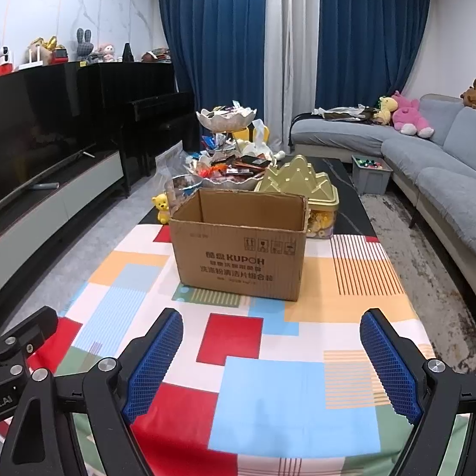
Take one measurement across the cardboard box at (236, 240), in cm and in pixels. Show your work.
Real size ≈ 20.2 cm
Edge pixels: (231, 292), (242, 191)
Size in the image = √((242 − 231)² + (292 − 191)²) = 102 px
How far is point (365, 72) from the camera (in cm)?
226.6
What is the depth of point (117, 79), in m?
1.55
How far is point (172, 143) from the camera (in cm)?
214.2
